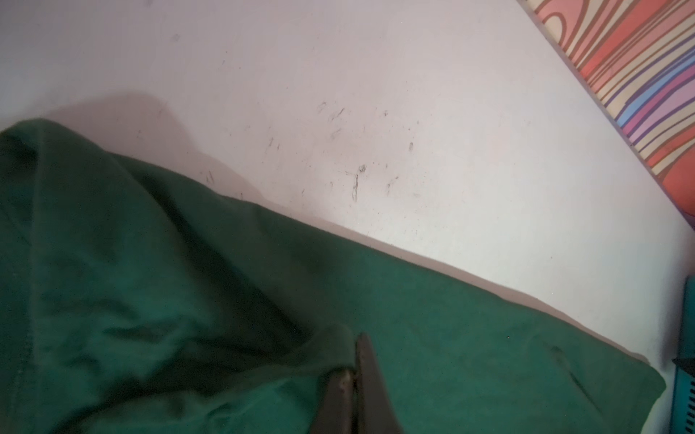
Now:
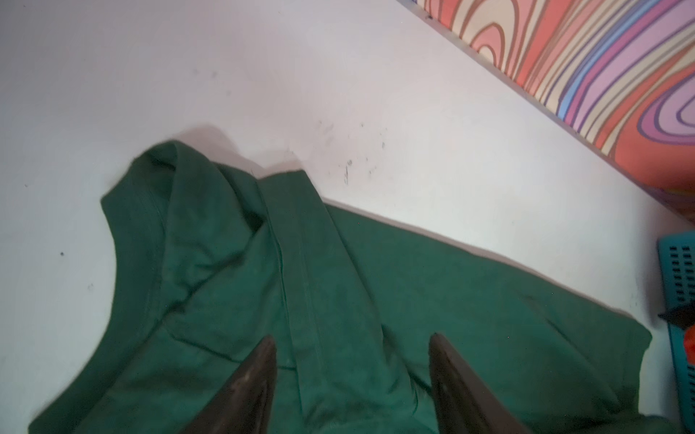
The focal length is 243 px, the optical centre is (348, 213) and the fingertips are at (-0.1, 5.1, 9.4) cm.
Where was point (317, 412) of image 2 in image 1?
out of view
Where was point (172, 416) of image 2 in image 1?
out of view
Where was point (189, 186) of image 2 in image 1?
[74, 212]
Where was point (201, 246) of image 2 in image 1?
[110, 305]
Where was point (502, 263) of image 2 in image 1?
[534, 309]
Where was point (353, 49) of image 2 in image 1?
out of view
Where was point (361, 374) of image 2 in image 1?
out of view
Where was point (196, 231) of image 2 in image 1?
[98, 282]
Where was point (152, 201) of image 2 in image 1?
[10, 229]
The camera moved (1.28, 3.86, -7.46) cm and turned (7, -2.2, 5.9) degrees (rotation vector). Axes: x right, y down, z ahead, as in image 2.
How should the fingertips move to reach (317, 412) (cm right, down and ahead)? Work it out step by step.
Match in image 1: out of view, so can't triangulate
Depth by eye ≈ 19.8 cm
Right of the camera ≈ -2.5 cm
Down from the camera ≈ 15.2 cm
Offset = (right, down, depth) - fingertips = (-2.5, 15.2, 19.8) - (-0.1, 5.1, 9.4) = (-2.4, 10.1, 10.4) cm
Between the fingers? no
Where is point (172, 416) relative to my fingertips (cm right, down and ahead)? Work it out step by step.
Match in image 1: out of view, so can't triangulate
Depth by eye ≈ 17.0 cm
Right of the camera ≈ -12.4 cm
Down from the camera ≈ 13.3 cm
Offset = (right, down, depth) - fingertips = (-12.4, 13.3, 17.0) - (-0.1, 5.1, 9.4) = (-12.3, 8.2, 7.6) cm
Between the fingers? no
